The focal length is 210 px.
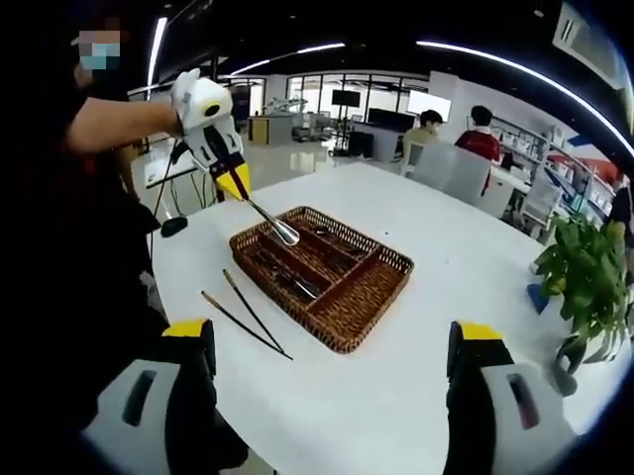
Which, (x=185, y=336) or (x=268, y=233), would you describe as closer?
(x=185, y=336)

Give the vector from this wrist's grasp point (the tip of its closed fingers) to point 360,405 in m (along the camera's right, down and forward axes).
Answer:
(0.034, 0.201, 0.096)

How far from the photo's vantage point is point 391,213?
723 mm

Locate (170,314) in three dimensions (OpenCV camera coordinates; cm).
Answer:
(-31.1, 16.5, 29.9)

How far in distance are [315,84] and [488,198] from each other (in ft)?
18.971

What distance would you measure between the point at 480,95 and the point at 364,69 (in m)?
3.283

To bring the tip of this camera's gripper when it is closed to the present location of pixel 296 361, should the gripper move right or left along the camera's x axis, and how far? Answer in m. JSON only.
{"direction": "left", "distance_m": 0.062}

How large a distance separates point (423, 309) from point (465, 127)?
188.89 inches

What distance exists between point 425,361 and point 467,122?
4.962 metres

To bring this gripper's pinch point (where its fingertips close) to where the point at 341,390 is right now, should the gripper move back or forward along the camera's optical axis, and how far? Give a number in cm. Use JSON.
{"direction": "forward", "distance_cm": 11.7}

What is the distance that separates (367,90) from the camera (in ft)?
15.877

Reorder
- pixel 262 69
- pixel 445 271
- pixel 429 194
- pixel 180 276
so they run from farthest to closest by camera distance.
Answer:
pixel 262 69
pixel 429 194
pixel 445 271
pixel 180 276

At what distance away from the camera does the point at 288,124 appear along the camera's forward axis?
4745mm

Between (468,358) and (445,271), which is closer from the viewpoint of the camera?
(468,358)

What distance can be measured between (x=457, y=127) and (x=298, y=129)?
13.130 ft

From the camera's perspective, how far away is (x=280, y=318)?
1.153ft

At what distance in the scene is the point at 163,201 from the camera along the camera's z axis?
223.7 centimetres

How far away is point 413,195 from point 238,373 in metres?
0.920

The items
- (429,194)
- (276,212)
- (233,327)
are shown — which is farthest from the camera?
(429,194)

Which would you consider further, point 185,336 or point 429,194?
point 429,194

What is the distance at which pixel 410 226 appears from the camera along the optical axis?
66.4cm

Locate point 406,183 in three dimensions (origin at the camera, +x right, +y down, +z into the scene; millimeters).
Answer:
(407, -248, 1022)

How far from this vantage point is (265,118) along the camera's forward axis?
4.331 m

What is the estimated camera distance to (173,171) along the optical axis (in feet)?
1.826

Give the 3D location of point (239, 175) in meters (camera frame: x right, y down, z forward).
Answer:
(-0.124, -0.077, 0.264)

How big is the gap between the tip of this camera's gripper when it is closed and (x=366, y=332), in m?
0.228

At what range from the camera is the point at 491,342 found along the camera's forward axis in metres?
0.061
